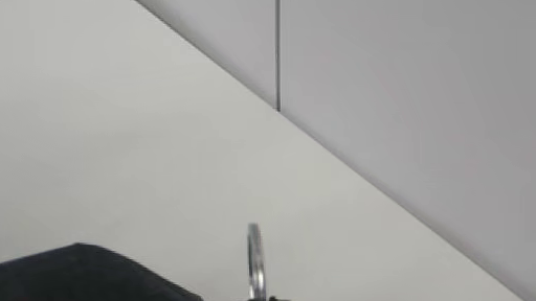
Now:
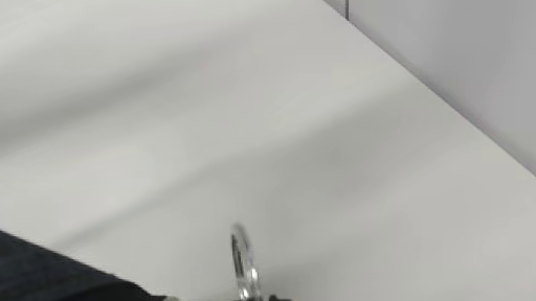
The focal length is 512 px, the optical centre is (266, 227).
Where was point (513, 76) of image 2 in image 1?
[414, 159]
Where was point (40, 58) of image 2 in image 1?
[1, 145]
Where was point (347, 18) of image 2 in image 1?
[279, 111]
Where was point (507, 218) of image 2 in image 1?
[421, 268]
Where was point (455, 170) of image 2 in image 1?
[379, 232]
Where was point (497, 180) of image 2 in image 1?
[411, 238]
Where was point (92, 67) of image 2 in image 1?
[54, 153]
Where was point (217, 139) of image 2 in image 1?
[179, 213]
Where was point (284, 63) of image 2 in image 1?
[230, 147]
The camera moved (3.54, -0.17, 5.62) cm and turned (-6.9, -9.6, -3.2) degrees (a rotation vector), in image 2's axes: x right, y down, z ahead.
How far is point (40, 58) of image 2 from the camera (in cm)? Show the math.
Same point in image 1: (1, 145)
Lens distortion: small
With the camera's turn undone = (1, 145) rotated by (6.9, 9.6, 3.2) degrees = (103, 76)
Disparity in x = 103 - 40 = 63 px
Pixels from centre = 103 - 266 = -163 px
Depth = (focal length · move right - pixels from centre · move ahead) / disparity = (512 · 3.54 - (-163) · 5.62) / 63 = (1812.48 - (-916.06)) / 63 = 2728.54 / 63 = 43.3 cm
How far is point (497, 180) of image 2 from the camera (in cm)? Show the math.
Same point in image 1: (411, 238)
Lens distortion: small
With the camera's turn undone = (411, 238) rotated by (6.9, 9.6, 3.2) degrees = (511, 186)
Disparity in x = 511 - 497 = 14 px
Pixels from centre = 511 - 266 = 245 px
Depth = (focal length · move right - pixels from centre · move ahead) / disparity = (512 · 3.54 - 245 · 5.62) / 14 = (1812.48 - 1376.9) / 14 = 435.58 / 14 = 31.1 cm
